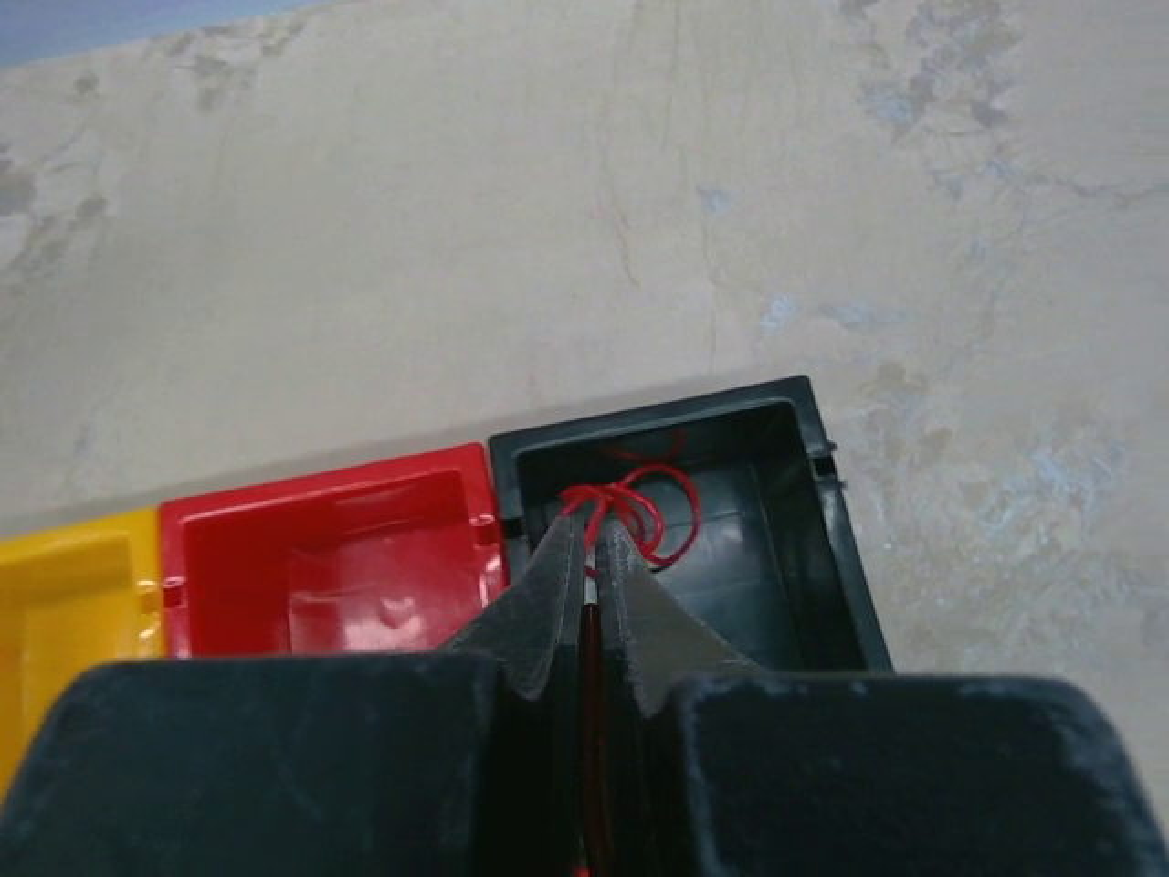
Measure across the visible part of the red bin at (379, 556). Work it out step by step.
Real size ~ 11.9 cm
Opposite edges: (166, 599), (501, 535)
Size in the image = sqrt((501 - 166)**2 + (599 - 535)**2) = 341 px
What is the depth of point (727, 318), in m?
0.352
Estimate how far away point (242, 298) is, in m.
0.362
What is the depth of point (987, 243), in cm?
35.8
